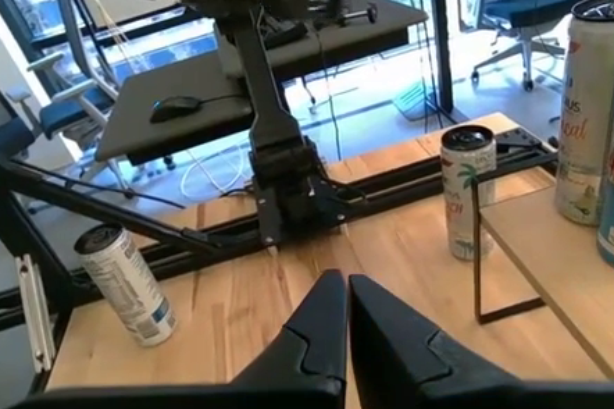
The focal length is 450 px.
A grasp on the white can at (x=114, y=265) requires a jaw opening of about 5.7 cm.
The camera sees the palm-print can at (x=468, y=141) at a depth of 47.7 cm.
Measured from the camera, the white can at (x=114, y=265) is 48.2 cm away.
